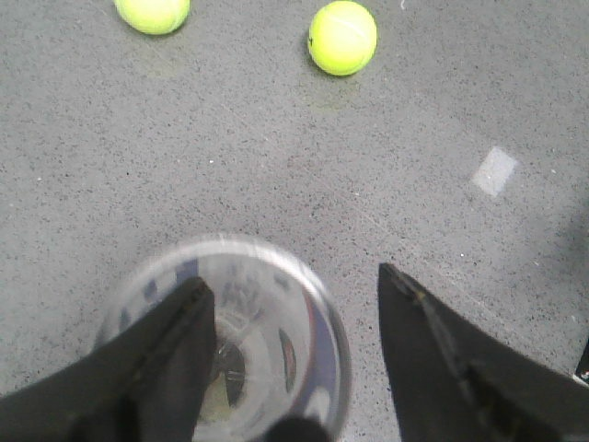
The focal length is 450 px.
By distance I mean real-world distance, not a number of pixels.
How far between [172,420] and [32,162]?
0.340 metres

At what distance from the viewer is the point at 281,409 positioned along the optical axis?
0.318 metres

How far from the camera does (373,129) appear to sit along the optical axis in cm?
43.3

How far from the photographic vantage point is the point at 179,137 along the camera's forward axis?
1.294 ft

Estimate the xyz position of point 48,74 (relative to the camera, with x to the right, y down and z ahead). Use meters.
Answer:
(-0.216, -0.111, 0.399)

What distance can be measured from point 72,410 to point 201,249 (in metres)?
0.297

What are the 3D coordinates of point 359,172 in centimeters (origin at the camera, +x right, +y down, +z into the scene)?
(5.8, -2.5, 41.0)

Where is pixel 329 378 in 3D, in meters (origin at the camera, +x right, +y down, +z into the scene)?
(0.025, 0.130, 0.332)

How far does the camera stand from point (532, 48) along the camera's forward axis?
0.518m

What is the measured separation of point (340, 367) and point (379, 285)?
0.233 meters

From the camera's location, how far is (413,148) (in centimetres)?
43.1

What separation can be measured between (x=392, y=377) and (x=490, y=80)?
1.475ft

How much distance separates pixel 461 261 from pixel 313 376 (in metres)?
0.161

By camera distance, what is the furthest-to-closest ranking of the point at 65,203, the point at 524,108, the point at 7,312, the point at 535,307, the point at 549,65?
the point at 549,65
the point at 524,108
the point at 535,307
the point at 65,203
the point at 7,312

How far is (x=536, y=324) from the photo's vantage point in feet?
1.238

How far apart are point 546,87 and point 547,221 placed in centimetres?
16.5

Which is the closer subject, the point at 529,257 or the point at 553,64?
the point at 529,257

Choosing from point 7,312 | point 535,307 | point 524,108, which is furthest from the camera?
point 524,108

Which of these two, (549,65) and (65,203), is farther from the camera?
(549,65)

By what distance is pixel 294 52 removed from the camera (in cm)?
45.6

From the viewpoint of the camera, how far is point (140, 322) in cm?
9.3

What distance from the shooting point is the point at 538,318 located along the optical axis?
0.380 m

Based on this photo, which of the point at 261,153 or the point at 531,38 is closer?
the point at 261,153
